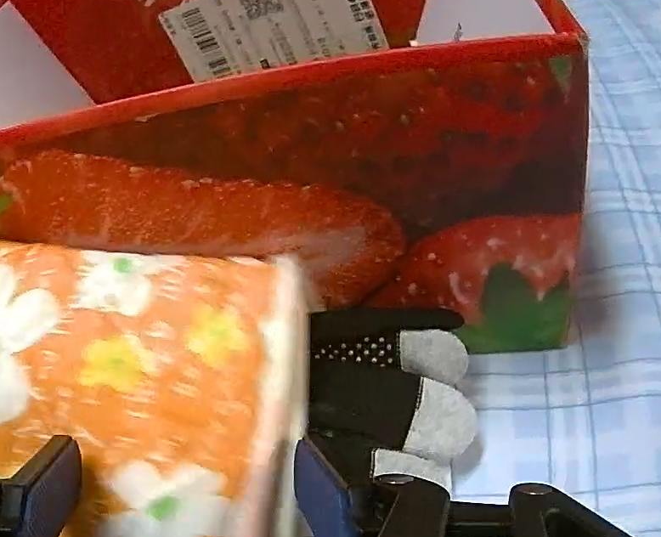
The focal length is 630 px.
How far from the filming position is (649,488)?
0.607ft

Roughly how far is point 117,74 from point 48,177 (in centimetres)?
24.1

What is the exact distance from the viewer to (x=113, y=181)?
193mm

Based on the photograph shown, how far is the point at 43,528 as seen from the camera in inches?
3.69

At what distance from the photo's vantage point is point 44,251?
7.19 inches

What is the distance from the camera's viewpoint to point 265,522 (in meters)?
0.132

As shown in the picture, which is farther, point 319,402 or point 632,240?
point 632,240

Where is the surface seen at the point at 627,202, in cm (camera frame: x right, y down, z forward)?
(14.5, -3.2, 28.2)

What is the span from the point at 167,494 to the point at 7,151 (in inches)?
4.94

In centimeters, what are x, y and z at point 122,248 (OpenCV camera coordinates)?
(-7.2, -0.7, 21.3)

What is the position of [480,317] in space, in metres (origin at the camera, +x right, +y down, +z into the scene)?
(0.055, 0.017, 0.226)

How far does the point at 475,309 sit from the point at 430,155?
2.67 inches

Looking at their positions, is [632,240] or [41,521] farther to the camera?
[632,240]

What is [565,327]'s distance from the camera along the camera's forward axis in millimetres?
227

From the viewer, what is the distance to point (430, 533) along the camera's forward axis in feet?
0.258

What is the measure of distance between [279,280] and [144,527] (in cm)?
7.3

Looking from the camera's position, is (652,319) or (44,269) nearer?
(44,269)

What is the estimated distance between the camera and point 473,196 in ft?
0.617

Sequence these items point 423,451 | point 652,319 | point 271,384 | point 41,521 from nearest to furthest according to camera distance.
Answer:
point 41,521
point 271,384
point 423,451
point 652,319

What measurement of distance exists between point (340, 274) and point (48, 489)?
5.23 inches

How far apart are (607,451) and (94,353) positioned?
17.0 cm

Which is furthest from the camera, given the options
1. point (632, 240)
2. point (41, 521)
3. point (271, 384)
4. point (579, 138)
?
point (632, 240)

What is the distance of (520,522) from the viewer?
81mm
